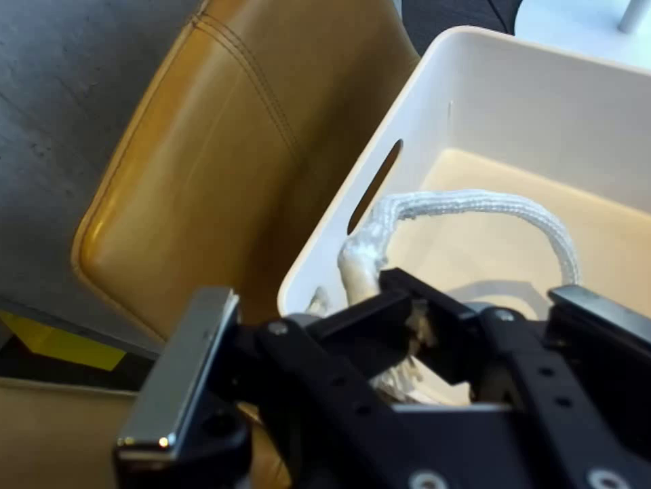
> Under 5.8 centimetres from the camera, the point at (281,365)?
no
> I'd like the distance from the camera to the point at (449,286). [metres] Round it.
I'd estimate 0.48 metres.
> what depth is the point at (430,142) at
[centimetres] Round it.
The point at (430,142) sits about 49 centimetres away.
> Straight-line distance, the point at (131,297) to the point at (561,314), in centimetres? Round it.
The distance is about 24 centimetres.
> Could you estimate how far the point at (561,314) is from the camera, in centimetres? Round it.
Its depth is about 13 centimetres.
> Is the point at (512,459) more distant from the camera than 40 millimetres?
yes
